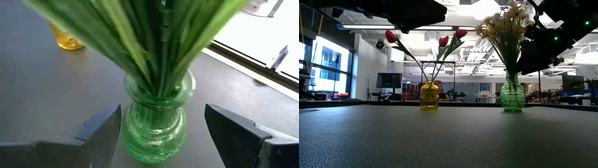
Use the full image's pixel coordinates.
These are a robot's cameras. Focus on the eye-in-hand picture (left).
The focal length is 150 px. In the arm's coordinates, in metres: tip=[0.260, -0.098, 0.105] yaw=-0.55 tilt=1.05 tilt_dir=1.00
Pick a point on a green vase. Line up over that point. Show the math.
Green vase: at (156, 126)
Where the gripper would land: (167, 110)
Offset right in the picture ≈ -0.006 m
Offset up in the picture ≈ 0.001 m
Picture right, in the arm's axes = (cos(yaw), sin(yaw)) = (cos(-0.55), sin(-0.55)) = (0.853, -0.523)
Picture up, in the arm's axes = (-sin(yaw), cos(yaw)) = (0.523, 0.853)
Move = offset right · picture right + offset up · picture up = -0.006 · (0.853, -0.523) + 0.001 · (0.523, 0.853) = (-0.005, 0.004) m
Target = tip + move = (0.260, -0.098) + (-0.005, 0.004) = (0.255, -0.094) m
Length of the move = √((-0.005)² + 0.004²) = 0.006 m
Lined up already (within 0.02 m)? 0.006 < 0.02, so yes
